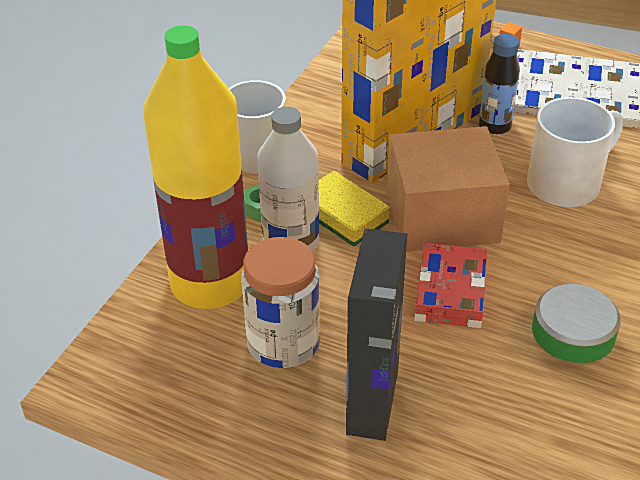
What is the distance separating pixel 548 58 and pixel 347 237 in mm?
450

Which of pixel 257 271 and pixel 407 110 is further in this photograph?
pixel 407 110

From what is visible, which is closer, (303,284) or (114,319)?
(303,284)

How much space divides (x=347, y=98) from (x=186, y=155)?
300 millimetres

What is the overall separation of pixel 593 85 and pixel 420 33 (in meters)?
0.327

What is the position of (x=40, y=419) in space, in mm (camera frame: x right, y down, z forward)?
(-275, 177, 1019)

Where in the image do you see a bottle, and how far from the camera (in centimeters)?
[289, 181], 107.6 centimeters

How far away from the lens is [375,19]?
1093 mm

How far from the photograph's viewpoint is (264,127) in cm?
120.5

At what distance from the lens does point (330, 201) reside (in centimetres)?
118.4

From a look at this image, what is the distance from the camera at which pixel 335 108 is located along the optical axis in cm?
135.8

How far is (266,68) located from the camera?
2673mm

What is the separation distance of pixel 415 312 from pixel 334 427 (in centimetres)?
16.1

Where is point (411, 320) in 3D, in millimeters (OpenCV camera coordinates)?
(96, 85, 1086)

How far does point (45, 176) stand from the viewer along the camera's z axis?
2.366 metres

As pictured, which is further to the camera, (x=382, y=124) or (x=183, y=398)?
(x=382, y=124)

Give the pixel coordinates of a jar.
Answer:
[281, 302]

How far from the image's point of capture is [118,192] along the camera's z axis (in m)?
2.323

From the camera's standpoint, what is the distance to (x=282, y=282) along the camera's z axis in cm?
96.1
